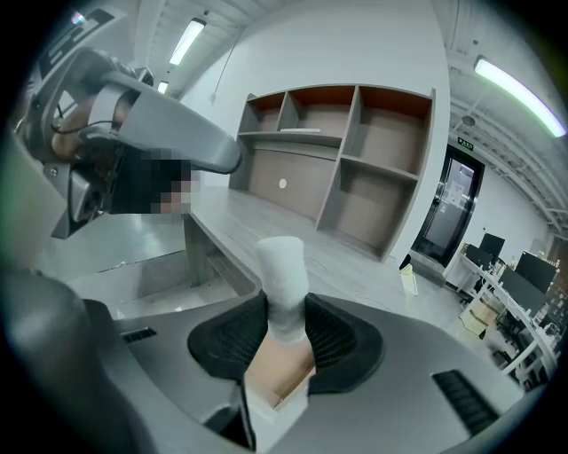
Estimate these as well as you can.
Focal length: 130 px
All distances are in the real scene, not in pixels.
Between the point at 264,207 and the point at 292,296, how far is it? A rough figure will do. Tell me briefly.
Estimated: 523 mm.
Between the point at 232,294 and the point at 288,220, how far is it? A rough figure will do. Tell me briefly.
Estimated: 720 mm.
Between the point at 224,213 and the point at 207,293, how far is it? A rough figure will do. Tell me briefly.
Estimated: 709 mm.
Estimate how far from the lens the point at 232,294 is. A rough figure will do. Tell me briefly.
856 mm or so.
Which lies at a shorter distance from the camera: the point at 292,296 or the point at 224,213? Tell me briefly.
Pretty sure it's the point at 292,296.
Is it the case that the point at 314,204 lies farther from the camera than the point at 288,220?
Yes.
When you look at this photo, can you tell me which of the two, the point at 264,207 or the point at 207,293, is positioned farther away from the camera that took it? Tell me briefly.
It's the point at 207,293.
